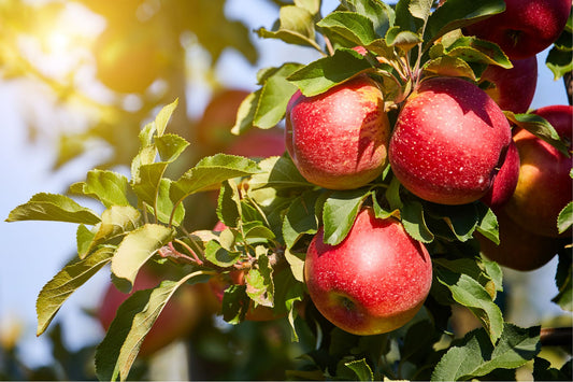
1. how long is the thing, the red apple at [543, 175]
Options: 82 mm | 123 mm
82 mm
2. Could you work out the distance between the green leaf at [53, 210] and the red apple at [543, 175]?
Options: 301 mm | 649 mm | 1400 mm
301 mm
